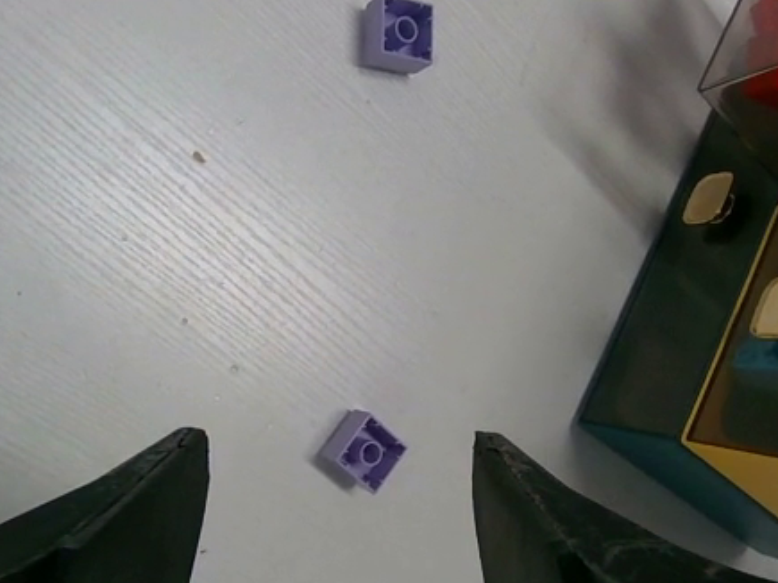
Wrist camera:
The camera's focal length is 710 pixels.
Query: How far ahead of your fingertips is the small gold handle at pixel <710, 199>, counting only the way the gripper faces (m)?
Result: 0.286 metres
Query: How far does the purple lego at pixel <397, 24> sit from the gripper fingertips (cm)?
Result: 29.8 centimetres
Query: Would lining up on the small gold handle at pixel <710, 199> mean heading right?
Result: Yes
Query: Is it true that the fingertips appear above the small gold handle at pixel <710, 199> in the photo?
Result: No
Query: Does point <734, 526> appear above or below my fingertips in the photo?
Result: Below
